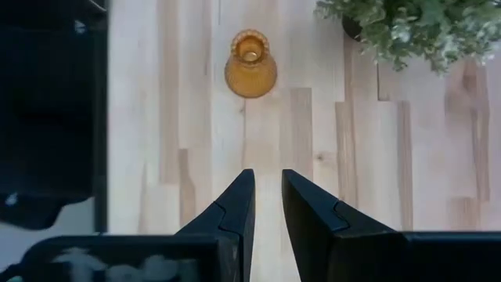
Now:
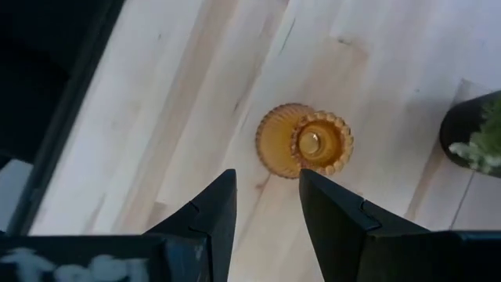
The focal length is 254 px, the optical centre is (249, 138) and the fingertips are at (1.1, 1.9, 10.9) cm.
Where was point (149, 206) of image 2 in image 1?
[176, 154]
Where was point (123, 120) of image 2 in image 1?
[138, 106]
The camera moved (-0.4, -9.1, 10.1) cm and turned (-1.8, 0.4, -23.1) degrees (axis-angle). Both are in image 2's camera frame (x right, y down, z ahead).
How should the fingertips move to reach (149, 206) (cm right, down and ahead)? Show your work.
Match in image 1: (176, 154)
Lens distortion: small
With the camera's turn undone = (176, 154) rotated by (1.8, -0.4, 23.1) degrees = (175, 116)
Shift in y = 116 - 206 = -90 px
Pixels from centre = 116 - 138 = -22 px
Depth = (focal length * move down - pixels from centre * move ahead) / shift = (254 * (-9.1) - (-22) * 10.1) / (-90) = (-2311.4 - (-222.2)) / (-90) = -2089.2 / (-90) = 23.2 cm
Right of the camera = (x - centre x) * depth / focal length = (149 - 249) * 23.2 / 254 = -9.1 cm
Down from the camera = (y - centre y) * depth / focal length = (206 - 138) * 23.2 / 254 = 6.2 cm
From the fingertips = (right, down, depth) - fingertips = (-9.1, 6.2, 23.2) - (1.1, 1.9, 10.9) = (-10.2, 4.3, 12.3) cm
Between the fingers? no
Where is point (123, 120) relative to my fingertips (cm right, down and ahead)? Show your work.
Match in image 1: (138, 106)
Lens distortion: small
With the camera's turn undone = (138, 106) rotated by (1.8, -0.4, 23.1) degrees = (158, 56)
Shift in y = 56 - 120 = -64 px
Pixels from centre = 56 - 138 = -82 px
Depth = (focal length * move down - pixels from centre * move ahead) / shift = (254 * (-9.1) - (-82) * 10.1) / (-64) = (-2311.4 - (-828.2)) / (-64) = -1483.2 / (-64) = 23.2 cm
Right of the camera = (x - centre x) * depth / focal length = (123 - 249) * 23.2 / 254 = -11.5 cm
Down from the camera = (y - centre y) * depth / focal length = (120 - 138) * 23.2 / 254 = -1.6 cm
From the fingertips = (right, down, depth) - fingertips = (-11.5, -1.6, 23.2) - (1.1, 1.9, 10.9) = (-12.6, -3.5, 12.3) cm
Between the fingers? no
